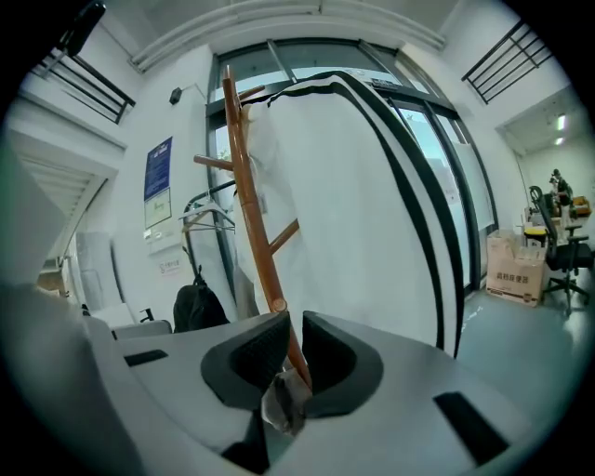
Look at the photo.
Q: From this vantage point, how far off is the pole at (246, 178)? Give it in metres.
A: 0.235
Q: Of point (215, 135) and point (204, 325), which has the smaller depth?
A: point (204, 325)
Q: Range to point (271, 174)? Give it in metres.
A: 0.247
